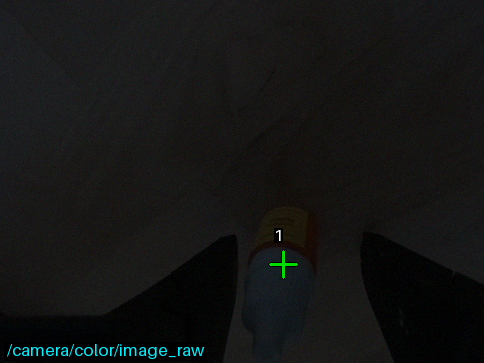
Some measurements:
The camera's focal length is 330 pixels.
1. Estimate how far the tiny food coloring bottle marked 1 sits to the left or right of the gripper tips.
Left 6 mm.
